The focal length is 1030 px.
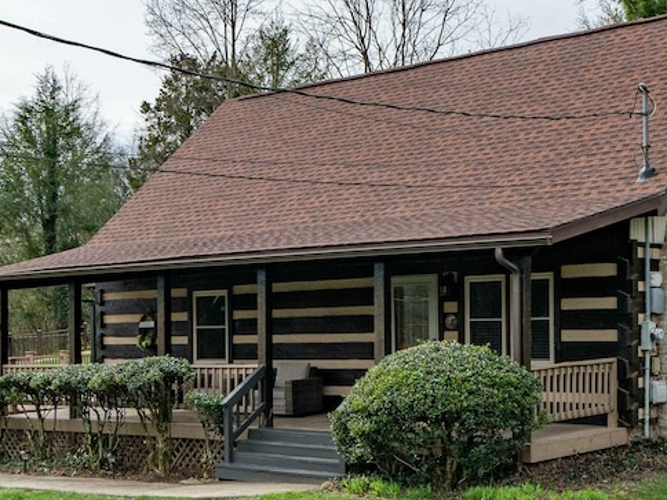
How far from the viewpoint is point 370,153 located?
61.4ft

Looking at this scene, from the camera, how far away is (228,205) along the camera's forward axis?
19507mm

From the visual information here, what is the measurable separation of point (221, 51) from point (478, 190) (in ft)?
83.2

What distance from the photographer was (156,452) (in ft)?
47.9

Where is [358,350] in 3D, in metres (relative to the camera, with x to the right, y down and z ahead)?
(0.42, 1.66, 16.73)

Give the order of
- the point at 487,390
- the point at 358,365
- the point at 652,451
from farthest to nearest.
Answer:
the point at 358,365, the point at 652,451, the point at 487,390

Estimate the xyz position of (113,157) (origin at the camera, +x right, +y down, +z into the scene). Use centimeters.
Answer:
(-857, -355, 4028)

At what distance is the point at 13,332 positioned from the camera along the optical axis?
38.3 metres

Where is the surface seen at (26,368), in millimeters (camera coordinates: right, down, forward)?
(-5017, 1947, 16649)

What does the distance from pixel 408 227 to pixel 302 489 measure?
4.11m

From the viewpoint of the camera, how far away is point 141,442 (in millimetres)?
15422

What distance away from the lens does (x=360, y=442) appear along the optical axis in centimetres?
1187

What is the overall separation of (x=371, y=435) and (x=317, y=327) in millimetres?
5561

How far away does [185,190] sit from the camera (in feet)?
69.2

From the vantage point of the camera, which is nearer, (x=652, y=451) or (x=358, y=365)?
(x=652, y=451)

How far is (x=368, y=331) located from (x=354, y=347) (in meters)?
0.39

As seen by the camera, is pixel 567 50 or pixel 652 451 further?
pixel 567 50

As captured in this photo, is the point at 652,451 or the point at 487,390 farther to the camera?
the point at 652,451

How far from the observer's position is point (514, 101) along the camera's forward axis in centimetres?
1795

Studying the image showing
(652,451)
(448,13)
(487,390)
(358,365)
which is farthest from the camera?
(448,13)

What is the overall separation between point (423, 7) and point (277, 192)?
851 inches

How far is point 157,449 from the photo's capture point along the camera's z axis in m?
14.6

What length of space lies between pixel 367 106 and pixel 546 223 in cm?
843
